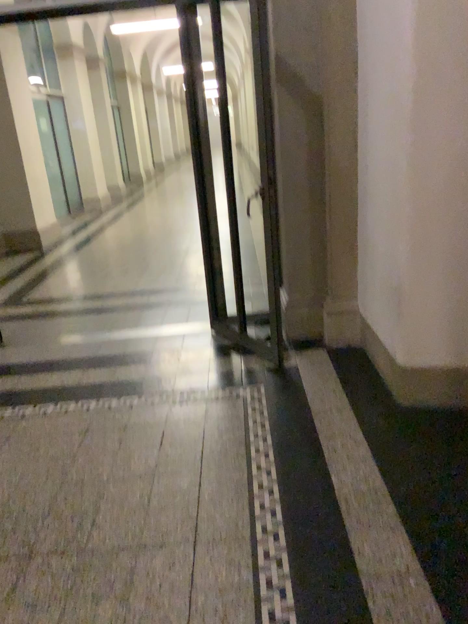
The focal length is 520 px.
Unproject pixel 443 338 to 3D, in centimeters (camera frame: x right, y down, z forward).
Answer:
(99, 16, 244)

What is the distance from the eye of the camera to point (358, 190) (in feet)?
9.80

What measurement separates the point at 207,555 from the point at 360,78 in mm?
2343

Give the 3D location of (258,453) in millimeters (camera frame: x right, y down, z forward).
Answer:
(112, 654, 2291)

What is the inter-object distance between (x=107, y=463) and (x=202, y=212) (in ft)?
6.32

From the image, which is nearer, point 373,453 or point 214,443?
point 373,453

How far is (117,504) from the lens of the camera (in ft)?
6.75

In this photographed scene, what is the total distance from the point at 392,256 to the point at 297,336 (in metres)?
1.12

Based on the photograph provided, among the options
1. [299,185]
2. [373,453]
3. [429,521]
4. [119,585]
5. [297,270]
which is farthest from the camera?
[297,270]

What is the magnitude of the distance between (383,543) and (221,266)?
2154 mm

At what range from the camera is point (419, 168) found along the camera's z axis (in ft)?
7.29

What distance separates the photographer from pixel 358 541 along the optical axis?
1771mm

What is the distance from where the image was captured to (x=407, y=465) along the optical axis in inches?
83.5

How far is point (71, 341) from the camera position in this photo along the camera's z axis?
3.72 metres

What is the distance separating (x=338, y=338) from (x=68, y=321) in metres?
2.11

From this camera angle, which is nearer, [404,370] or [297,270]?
[404,370]

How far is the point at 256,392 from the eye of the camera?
9.21 feet

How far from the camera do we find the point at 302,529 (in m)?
1.84

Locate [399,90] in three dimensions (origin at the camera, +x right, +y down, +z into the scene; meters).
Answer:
(0.69, -0.89, 2.14)

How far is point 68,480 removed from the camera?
223 centimetres

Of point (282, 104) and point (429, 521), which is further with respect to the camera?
point (282, 104)

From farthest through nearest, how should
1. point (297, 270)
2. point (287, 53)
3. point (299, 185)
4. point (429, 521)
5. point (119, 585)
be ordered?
point (297, 270) > point (299, 185) > point (287, 53) > point (429, 521) > point (119, 585)

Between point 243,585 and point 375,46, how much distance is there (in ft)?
7.74
